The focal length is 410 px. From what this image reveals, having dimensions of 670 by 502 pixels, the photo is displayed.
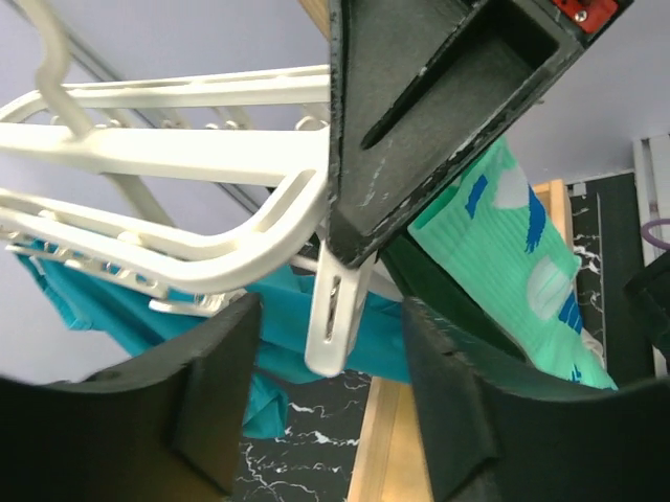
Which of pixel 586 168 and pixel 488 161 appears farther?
pixel 586 168

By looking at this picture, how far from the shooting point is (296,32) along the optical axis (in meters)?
0.593

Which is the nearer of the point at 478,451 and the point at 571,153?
the point at 478,451

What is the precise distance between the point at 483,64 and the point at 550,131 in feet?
1.851

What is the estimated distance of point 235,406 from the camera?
112mm

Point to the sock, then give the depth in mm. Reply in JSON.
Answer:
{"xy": [513, 263], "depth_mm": 271}

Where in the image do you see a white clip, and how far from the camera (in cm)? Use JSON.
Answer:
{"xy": [335, 315], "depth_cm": 13.8}

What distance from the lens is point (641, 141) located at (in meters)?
0.558

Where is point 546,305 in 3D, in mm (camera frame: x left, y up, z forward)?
(-162, -39, 311)

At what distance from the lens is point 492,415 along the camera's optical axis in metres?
0.065

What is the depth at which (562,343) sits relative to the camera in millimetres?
340

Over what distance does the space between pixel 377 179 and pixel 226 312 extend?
0.059 metres

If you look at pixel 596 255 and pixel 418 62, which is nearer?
pixel 418 62

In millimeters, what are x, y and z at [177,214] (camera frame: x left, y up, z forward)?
(324, 81, 829)

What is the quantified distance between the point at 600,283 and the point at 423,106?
486 mm

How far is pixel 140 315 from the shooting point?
0.337m

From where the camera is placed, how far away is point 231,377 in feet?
0.357

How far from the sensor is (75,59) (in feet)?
2.291

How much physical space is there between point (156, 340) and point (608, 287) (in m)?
0.500
